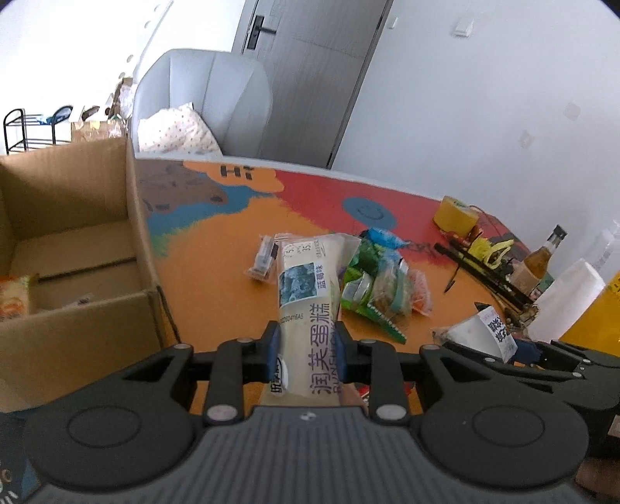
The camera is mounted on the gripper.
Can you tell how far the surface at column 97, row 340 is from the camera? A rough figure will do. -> Around 11 cm.
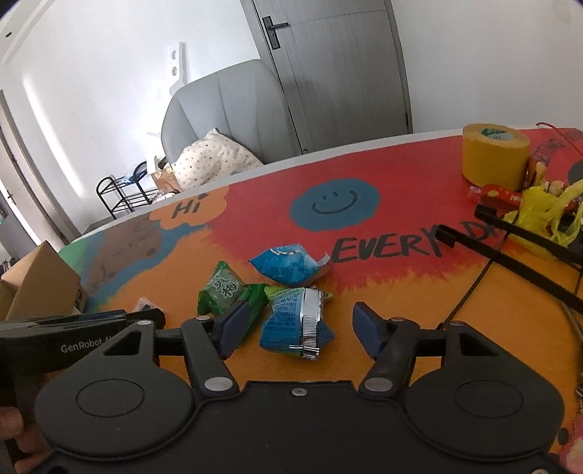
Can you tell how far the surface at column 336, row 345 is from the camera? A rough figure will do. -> Around 16 cm.
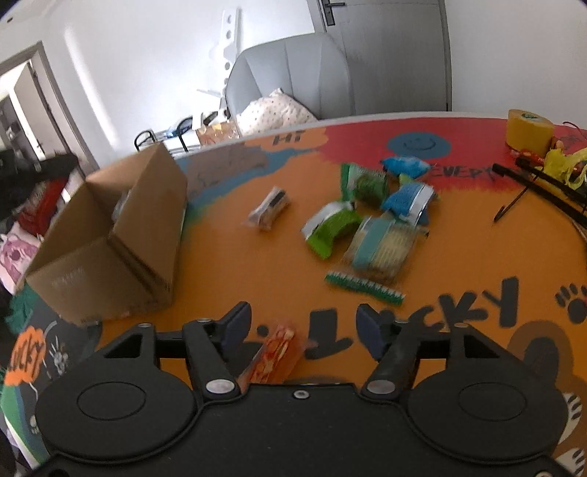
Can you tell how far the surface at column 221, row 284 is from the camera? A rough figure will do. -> Around 25 cm.
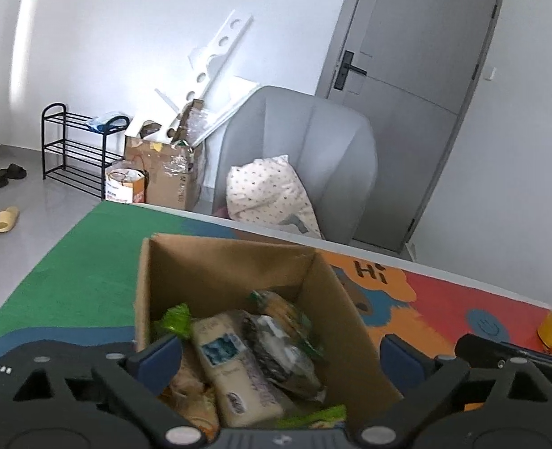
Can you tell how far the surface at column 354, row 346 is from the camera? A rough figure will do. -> Around 23 cm.
